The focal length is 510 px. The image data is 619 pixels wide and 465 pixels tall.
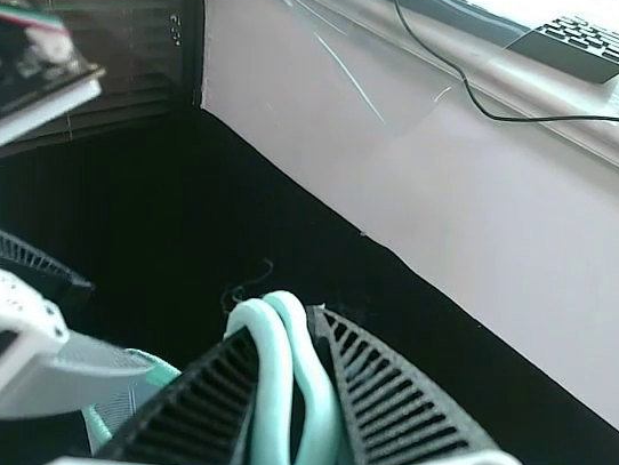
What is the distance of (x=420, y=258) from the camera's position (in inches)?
23.21

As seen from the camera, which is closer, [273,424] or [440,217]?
[273,424]

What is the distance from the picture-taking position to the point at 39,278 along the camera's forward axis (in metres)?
0.234

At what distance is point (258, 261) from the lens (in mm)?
601

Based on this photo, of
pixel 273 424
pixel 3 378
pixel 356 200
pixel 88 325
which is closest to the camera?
pixel 273 424

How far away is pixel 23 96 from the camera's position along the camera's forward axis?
4.77 inches

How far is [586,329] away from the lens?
1.510 feet

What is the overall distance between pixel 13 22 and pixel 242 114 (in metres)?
0.652

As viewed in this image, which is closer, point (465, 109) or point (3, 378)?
point (3, 378)

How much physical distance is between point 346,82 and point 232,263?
239 millimetres

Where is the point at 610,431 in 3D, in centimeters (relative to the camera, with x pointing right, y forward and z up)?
(30.2, 49.8, -19.9)

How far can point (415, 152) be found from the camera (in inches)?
20.85

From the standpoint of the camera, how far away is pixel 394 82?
0.508 meters

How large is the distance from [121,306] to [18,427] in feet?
0.458

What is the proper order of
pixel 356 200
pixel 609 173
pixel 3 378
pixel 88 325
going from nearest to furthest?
pixel 3 378, pixel 609 173, pixel 88 325, pixel 356 200

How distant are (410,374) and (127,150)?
0.691 meters

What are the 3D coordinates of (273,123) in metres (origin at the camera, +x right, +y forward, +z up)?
(-0.049, 0.713, 0.149)

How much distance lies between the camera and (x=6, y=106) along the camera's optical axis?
120 mm

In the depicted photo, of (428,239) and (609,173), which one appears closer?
(609,173)

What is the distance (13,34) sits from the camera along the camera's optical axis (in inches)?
4.81

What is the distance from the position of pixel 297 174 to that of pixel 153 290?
0.862 ft

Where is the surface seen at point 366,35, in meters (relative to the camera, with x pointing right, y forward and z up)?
(0.056, 0.508, 0.193)

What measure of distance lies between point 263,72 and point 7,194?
0.337 m
